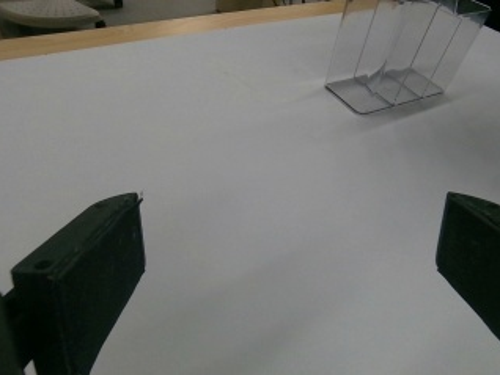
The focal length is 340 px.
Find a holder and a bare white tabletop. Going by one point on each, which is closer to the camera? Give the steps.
Holder: at (401, 54), depth ≈ 28.3 cm
Bare white tabletop: at (236, 195), depth ≈ 23.7 cm
Compare the depths: 23.7 < 28.3
Closer: bare white tabletop
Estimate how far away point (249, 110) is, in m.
0.308
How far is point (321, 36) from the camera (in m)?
0.435
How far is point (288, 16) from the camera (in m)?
0.520
